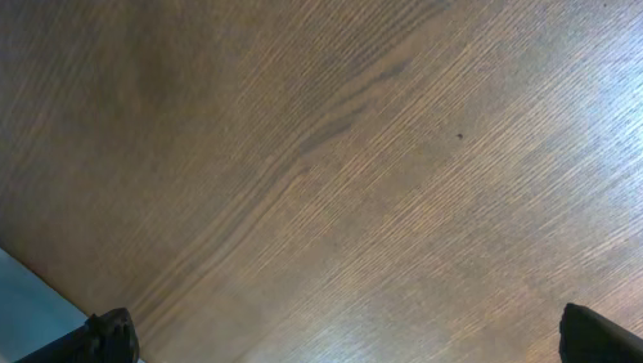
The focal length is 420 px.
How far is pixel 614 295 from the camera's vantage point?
0.945ft

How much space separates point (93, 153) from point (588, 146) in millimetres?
357

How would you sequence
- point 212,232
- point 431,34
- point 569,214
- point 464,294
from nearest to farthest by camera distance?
point 431,34 < point 569,214 < point 464,294 < point 212,232

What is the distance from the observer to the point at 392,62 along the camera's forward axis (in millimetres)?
262

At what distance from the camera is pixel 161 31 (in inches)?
11.25

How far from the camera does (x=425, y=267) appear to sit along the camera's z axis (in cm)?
31.0

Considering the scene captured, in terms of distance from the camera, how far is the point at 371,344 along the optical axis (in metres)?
0.35

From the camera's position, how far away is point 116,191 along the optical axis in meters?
0.34

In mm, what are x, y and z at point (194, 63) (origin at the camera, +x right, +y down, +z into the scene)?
(-87, -81, 289)

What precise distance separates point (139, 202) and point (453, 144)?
247 mm

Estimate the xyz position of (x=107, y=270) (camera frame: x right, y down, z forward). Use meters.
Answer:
(-0.189, 0.079, 0.375)

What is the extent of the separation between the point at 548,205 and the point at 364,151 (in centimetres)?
12.9

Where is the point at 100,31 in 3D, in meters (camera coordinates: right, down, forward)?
(-0.154, -0.105, 0.294)

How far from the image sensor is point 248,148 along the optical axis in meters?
0.30

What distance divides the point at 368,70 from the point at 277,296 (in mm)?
197

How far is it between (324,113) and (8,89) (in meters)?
0.25

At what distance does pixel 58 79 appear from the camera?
315mm

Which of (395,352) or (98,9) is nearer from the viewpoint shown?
(98,9)

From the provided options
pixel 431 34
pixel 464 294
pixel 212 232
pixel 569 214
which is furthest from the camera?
pixel 212 232

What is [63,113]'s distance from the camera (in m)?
0.33

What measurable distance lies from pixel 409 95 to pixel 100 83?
0.22 metres

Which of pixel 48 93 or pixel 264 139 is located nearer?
pixel 264 139
